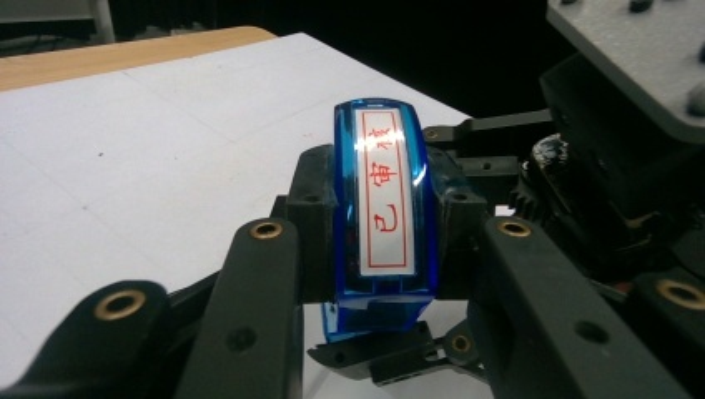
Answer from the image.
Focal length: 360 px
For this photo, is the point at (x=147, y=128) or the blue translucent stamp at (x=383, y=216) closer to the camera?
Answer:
The blue translucent stamp at (x=383, y=216).
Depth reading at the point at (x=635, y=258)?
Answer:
4.1 inches.
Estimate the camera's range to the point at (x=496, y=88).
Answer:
27.0 inches.
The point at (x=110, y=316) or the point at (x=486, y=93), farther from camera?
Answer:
The point at (x=486, y=93).
